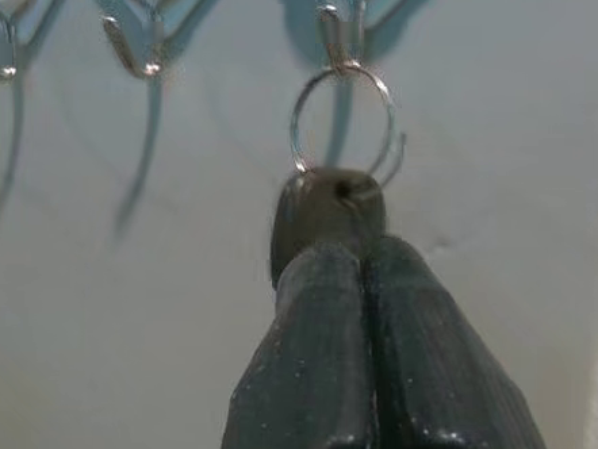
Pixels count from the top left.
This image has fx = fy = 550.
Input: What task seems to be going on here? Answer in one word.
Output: Hanging
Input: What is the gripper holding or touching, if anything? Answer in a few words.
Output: A dark object on a ring
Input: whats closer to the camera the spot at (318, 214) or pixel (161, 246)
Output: the spot at (318, 214)
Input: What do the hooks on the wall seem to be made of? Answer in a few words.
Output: Shiny metal
